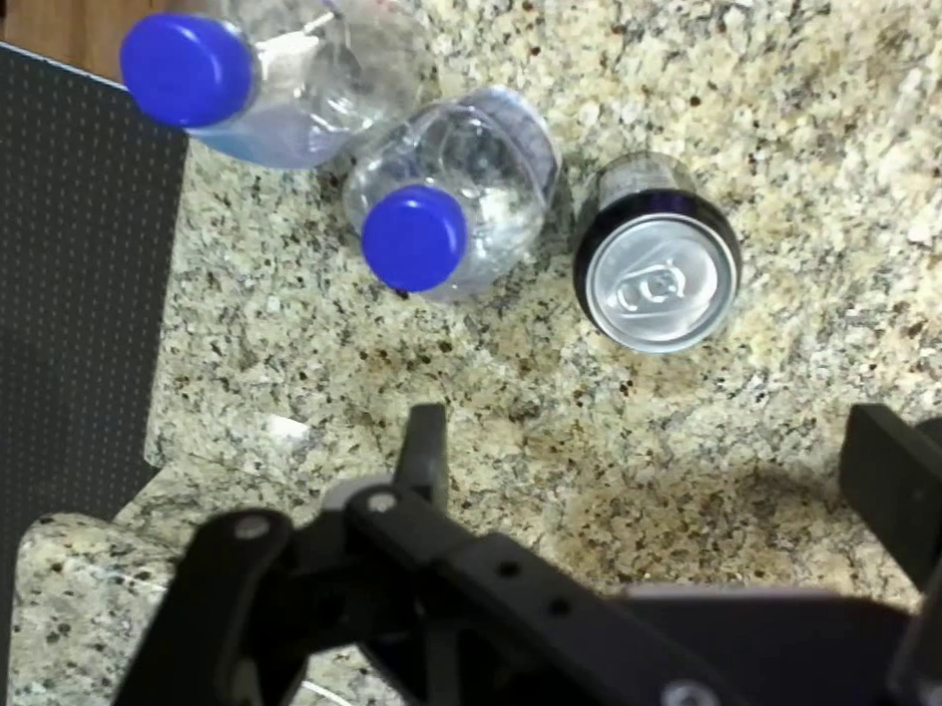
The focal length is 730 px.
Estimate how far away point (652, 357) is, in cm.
41.3
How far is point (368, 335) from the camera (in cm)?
42.6
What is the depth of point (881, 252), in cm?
37.7
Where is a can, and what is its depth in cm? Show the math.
Pixel: (663, 283)
Endpoints: (578, 242), (742, 267)
Size in the image = sqrt((742 - 578)^2 + (267 - 242)^2) = 166 px
Actual size: about 6.0 cm
Distance = focal length * actual size / size in the image = 730 * 6.0 / 166 = 26.4 cm
